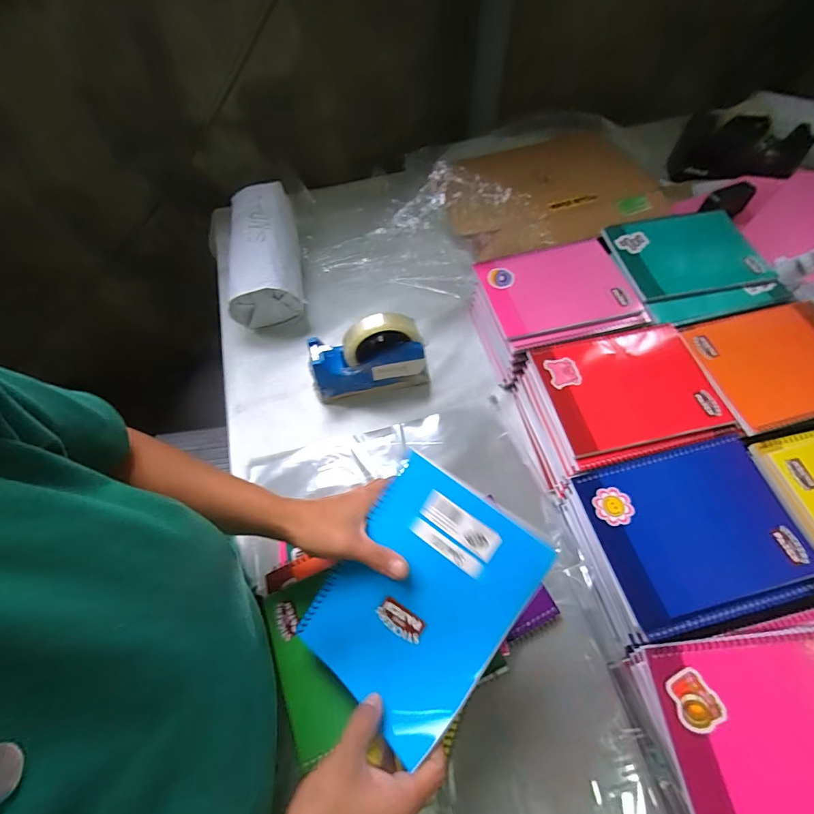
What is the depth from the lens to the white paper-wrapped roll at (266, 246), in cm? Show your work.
Opposite edges: (255, 184), (267, 328)
Actual size across the line of sight ≈ 24.3 cm
Size in pixels = √((267 - 255)² + (328 - 184)²) = 144 px
Focal length ≈ 380 px
Depth = focal length · actual size / size in pixels = 380 · 24.3 / 144 = 64.1 cm
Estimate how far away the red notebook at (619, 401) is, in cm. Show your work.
Opposite edges: (531, 351), (733, 422)
Actual size across the line of sight ≈ 26.0 cm
Size in pixels = √((733 - 531)² + (422 - 351)²) = 214 px
Depth = focal length · actual size / size in pixels = 380 · 26.0 / 214 = 46.2 cm
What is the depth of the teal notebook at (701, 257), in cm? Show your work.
Opposite edges: (603, 231), (776, 278)
Actual size across the line of sight ≈ 26.4 cm
Size in pixels = √((776 - 603)² + (278 - 231)²) = 179 px
Depth = focal length · actual size / size in pixels = 380 · 26.4 / 179 = 56.0 cm
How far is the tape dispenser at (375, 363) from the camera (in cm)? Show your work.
Opposite edges: (309, 366), (423, 343)
Actual size across the line of sight ≈ 15.7 cm
Size in pixels = √((423 - 309)² + (366 - 343)²) = 116 px
Depth = focal length · actual size / size in pixels = 380 · 15.7 / 116 = 51.4 cm
